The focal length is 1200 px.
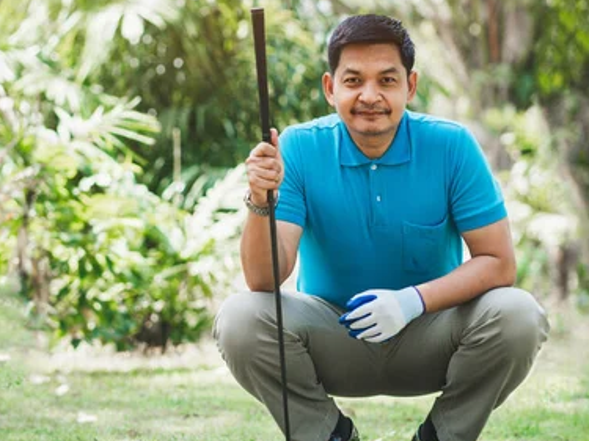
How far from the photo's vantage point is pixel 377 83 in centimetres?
319

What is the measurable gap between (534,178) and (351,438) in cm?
579

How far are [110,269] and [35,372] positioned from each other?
67 cm

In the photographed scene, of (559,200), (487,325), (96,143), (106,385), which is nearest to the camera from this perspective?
(487,325)

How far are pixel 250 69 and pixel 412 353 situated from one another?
4336mm

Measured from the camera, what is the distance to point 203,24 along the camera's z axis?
24.2 ft

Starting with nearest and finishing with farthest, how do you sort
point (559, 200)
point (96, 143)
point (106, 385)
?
point (106, 385), point (96, 143), point (559, 200)

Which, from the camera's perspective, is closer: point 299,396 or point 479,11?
point 299,396

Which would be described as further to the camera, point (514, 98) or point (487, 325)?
point (514, 98)

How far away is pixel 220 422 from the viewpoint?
4.41m

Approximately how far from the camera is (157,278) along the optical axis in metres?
6.10

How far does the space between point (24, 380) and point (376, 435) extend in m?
1.72

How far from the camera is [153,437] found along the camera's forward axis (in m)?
4.04

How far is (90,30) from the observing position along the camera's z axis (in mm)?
6718

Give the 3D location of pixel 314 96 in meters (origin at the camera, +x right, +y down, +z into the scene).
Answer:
(0.12, -0.76, 7.31)

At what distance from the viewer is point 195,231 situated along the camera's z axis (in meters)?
6.27

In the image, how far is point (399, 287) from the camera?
3298 millimetres

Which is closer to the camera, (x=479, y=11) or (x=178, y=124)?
(x=178, y=124)

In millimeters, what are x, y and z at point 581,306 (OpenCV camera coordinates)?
(1986, 598, 8334)

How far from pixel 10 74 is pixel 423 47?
5.26 meters

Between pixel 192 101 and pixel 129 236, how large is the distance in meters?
1.63

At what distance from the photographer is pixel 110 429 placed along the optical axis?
13.6 ft

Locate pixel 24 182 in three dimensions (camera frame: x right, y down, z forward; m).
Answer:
(-1.30, -0.18, 5.73)
